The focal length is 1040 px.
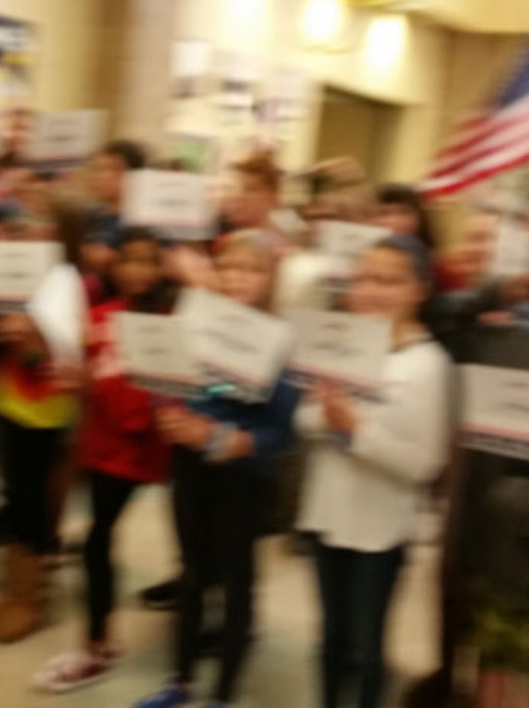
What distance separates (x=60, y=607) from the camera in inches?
132

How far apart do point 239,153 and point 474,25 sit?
3.23 m

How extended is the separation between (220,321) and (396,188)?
147 cm

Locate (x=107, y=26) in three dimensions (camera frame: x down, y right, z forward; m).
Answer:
(-1.98, -0.95, 6.36)

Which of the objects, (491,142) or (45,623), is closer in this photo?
(45,623)

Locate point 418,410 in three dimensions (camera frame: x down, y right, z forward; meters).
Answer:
(0.12, 0.33, 2.25)

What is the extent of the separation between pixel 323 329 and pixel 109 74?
15.0 ft

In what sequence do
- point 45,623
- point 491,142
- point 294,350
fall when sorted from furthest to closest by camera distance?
point 491,142 > point 45,623 > point 294,350

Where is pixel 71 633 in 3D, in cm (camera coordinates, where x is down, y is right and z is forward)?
(86, -60, 317)

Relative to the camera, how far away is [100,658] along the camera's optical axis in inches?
115

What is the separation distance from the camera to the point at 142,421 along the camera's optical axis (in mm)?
2740

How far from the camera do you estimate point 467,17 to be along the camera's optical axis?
28.8 feet

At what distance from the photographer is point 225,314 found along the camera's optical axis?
7.68ft

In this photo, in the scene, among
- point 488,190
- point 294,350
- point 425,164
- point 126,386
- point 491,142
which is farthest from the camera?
point 425,164

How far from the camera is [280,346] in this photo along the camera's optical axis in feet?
7.59

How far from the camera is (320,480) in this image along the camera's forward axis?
2.39 meters

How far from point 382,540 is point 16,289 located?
1.21 metres

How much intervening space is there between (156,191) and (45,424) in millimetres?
859

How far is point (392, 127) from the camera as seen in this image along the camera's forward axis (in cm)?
925

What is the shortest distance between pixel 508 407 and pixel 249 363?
576mm

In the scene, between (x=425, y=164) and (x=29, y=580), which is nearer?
(x=29, y=580)

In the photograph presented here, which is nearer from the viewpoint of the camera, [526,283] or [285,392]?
[285,392]

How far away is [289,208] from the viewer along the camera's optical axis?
475cm
